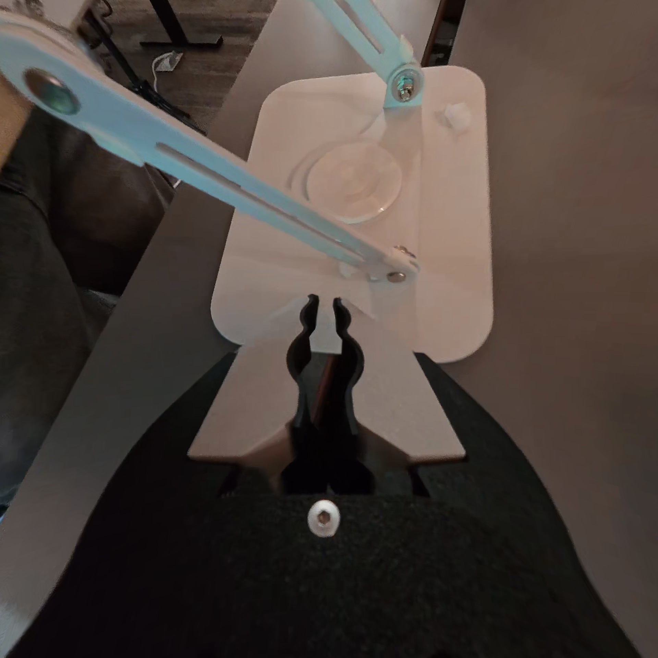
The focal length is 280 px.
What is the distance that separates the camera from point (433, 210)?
174 millimetres

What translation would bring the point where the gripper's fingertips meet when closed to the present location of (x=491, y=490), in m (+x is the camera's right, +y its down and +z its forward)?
(0.035, 0.049, -0.095)

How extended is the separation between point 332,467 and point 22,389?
0.714ft

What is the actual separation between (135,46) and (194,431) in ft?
8.996

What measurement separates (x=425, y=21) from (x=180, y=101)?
185.7 cm

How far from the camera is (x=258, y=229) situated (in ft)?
0.628

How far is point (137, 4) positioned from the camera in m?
1.894

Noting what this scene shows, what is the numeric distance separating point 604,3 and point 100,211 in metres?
0.459

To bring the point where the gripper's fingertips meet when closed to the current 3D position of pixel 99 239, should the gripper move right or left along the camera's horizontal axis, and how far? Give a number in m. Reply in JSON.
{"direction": "left", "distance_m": 0.239}

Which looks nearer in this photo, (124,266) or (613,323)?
(613,323)

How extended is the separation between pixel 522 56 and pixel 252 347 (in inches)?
11.28

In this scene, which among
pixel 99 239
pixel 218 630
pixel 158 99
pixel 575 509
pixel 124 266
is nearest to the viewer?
pixel 218 630

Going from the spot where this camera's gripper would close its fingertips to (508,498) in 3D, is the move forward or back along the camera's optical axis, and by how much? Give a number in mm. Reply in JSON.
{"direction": "back", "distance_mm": 96}

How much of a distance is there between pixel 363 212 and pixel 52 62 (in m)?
0.143

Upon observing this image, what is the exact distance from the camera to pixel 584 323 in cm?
14.4

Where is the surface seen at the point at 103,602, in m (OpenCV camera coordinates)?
(-0.033, 0.040, 0.041)

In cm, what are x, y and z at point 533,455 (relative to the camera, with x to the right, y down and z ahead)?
(9.7, 6.0, 13.1)

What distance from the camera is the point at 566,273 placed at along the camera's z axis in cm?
15.3

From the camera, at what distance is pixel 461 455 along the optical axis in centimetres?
6.4

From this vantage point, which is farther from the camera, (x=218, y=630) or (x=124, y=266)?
(x=124, y=266)

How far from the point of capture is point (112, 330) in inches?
7.43

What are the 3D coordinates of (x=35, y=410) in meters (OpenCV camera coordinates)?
(-0.208, 0.058, 0.196)

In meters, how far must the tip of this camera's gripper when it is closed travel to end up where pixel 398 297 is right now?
0.042

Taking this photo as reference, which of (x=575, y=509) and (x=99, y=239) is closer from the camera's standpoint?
(x=575, y=509)

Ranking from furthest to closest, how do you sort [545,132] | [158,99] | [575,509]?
[158,99] > [545,132] > [575,509]

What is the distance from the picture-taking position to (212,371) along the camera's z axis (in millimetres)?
87

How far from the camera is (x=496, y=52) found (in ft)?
0.681
